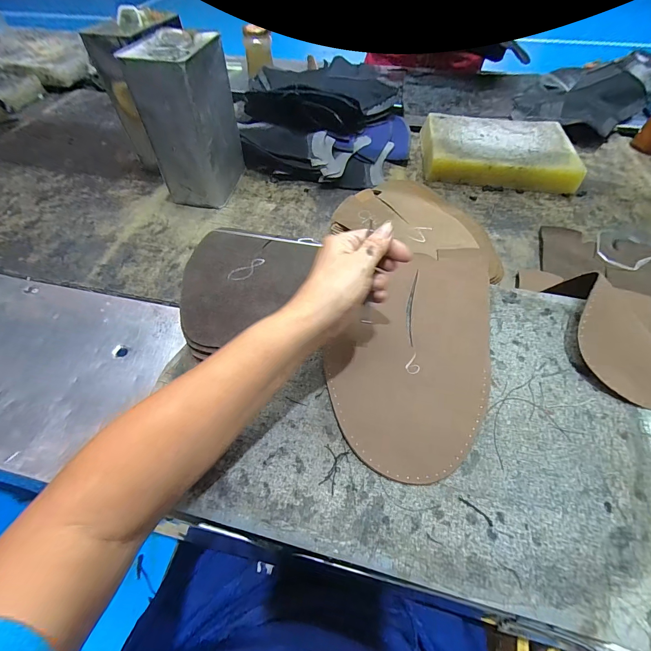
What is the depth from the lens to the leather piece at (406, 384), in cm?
34.4
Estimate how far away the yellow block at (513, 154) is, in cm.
69.4
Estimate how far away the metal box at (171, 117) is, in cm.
56.3
